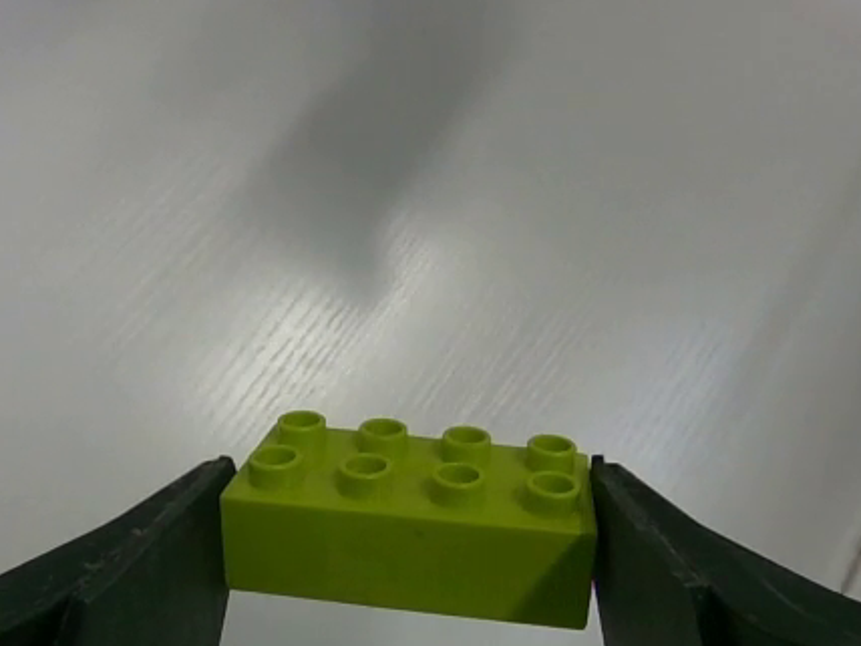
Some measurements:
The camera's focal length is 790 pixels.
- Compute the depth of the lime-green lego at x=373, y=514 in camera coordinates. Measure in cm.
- 13.1 centimetres
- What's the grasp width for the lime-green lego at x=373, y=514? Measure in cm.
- 3.2 centimetres
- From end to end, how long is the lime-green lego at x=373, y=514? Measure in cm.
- 6.2 centimetres
